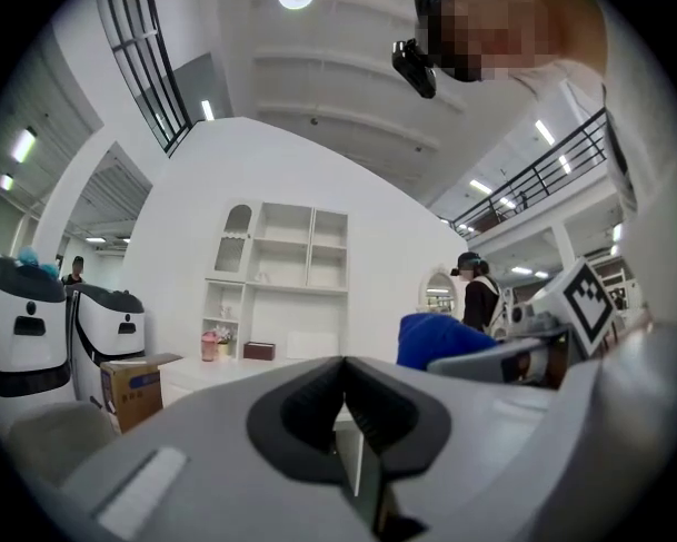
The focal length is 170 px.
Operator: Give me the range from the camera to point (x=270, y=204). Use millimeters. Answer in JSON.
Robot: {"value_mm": 1244}
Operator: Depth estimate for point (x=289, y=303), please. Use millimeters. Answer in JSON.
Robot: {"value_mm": 1301}
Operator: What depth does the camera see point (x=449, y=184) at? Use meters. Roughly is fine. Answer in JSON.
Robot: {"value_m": 4.26}
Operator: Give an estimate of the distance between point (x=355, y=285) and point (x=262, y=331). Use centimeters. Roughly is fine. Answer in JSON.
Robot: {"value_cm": 84}
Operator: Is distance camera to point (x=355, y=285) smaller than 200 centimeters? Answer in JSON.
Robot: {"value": true}
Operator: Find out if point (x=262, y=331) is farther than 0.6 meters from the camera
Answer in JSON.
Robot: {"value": true}
